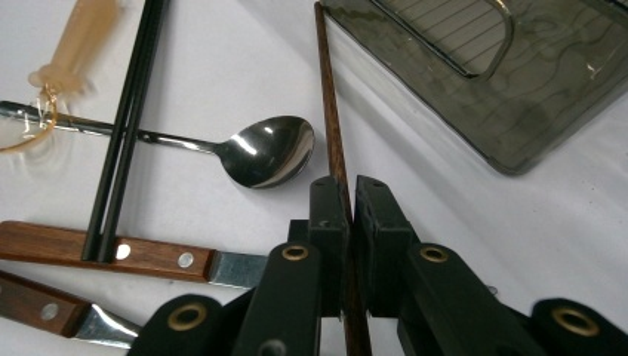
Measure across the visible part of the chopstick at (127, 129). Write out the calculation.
Physical size ~ 1.1 cm
Edges: (114, 127), (137, 132)
Size in pixels = sqrt((137 - 114)**2 + (132 - 127)**2) = 24 px
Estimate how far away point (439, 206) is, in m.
0.139
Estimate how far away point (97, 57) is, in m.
0.194
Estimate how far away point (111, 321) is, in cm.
12.2
